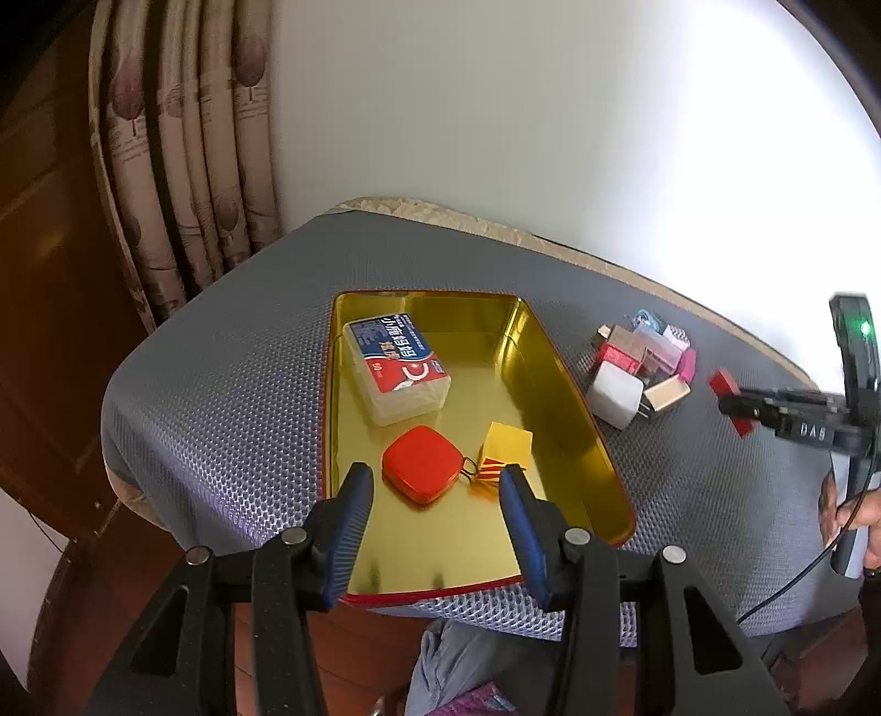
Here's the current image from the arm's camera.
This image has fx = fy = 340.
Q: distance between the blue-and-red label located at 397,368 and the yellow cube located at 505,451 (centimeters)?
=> 9.5 cm
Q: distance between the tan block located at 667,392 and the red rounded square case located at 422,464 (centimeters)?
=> 26.4 cm
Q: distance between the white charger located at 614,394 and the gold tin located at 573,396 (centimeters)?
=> 6.5 cm
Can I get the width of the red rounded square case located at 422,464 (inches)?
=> 1.9 in
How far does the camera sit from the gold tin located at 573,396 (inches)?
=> 9.3 in
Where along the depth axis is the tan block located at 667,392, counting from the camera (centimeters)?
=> 29.0 cm
